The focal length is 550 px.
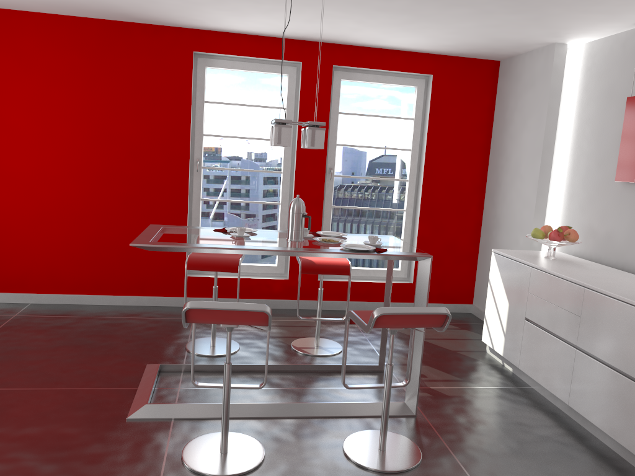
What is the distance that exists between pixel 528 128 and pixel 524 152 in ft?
0.70

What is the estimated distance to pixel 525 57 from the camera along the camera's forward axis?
502cm

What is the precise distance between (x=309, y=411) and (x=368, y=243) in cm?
107

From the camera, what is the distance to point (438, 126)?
5493 millimetres

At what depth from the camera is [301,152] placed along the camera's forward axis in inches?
209

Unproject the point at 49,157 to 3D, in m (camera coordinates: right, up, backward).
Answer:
(-2.41, 0.72, -4.96)

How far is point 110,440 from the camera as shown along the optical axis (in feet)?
9.37

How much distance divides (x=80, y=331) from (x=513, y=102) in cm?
435

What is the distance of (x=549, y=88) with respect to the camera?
4631 mm

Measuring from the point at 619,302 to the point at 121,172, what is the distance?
13.6 feet

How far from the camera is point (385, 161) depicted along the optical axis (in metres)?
5.59

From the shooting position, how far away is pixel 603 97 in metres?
4.27

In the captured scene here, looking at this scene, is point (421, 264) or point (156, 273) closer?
point (421, 264)

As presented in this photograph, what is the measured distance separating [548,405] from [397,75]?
336 centimetres

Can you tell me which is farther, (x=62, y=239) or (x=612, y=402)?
(x=62, y=239)

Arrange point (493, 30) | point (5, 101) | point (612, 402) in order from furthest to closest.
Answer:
point (5, 101)
point (493, 30)
point (612, 402)

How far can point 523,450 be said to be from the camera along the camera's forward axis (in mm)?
3044

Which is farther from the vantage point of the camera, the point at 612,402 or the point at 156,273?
the point at 156,273

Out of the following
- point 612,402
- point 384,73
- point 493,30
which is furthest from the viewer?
point 384,73

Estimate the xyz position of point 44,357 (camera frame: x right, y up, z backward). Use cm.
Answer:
(-193, -84, -388)

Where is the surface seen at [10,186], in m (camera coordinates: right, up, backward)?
(-2.76, 0.46, -4.94)

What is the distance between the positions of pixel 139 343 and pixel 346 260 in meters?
1.74

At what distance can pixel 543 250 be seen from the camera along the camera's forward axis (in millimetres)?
4978
